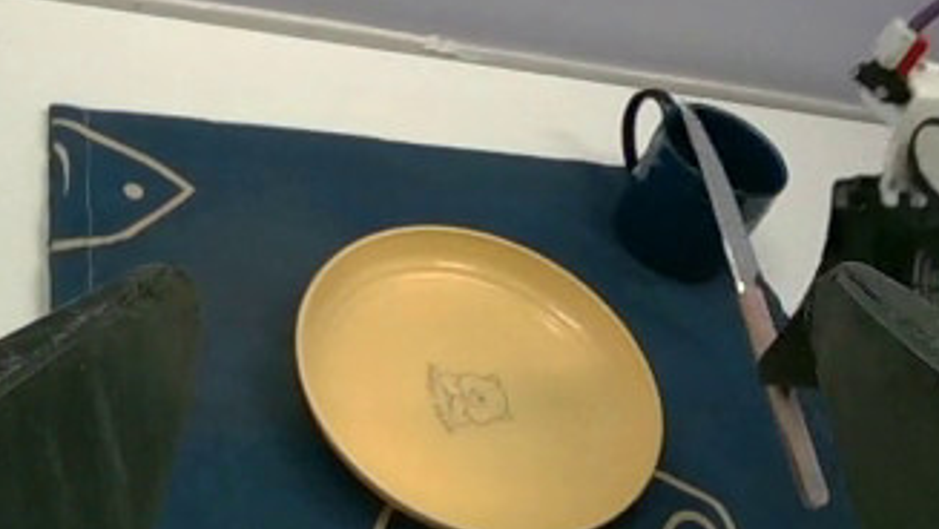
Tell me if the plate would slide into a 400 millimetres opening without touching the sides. Yes.
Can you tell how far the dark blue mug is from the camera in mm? Its depth is about 707 millimetres.
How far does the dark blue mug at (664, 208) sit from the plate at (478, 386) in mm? Straight line: 182 millimetres.
